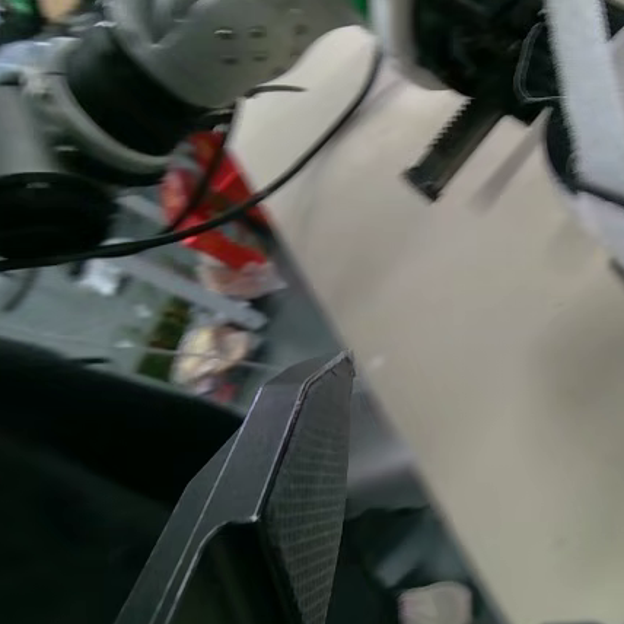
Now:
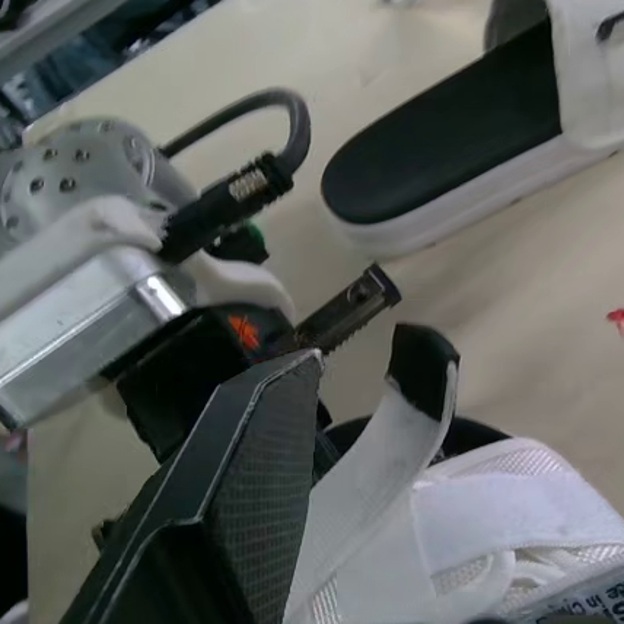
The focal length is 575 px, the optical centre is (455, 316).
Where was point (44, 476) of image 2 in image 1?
[309, 257]
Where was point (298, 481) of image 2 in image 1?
on the gripper
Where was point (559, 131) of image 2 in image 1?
out of view
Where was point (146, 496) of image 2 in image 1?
on the gripper
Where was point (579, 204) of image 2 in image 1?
out of view
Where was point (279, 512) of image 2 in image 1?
on the gripper
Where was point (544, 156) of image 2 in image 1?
out of view
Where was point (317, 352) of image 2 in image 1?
on the gripper
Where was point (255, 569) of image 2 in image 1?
on the gripper
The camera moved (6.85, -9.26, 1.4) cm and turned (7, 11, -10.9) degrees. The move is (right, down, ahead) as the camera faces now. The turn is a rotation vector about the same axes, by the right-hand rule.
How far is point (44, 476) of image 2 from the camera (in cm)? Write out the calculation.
Same point in image 1: (309, 257)
Lens distortion: small
With the camera's turn undone = (309, 257) rotated by (-7, -11, 10.9) degrees = (195, 287)
Disparity in y = 287 - 476 = -189 px
Pixels from centre = 287 - 316 = -29 px
Depth = (focal length × move down - pixels from centre × move ahead) / disparity = (575 × (-9.26) - (-29) × 1.4) / (-189) = (-5324.5 - (-40.6)) / (-189) = -5283.9 / (-189) = 28.0 cm
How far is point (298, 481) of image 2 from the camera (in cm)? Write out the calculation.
Same point in image 1: it moves with the camera, so can't triangulate
Depth by eye ≈ 8.8 cm
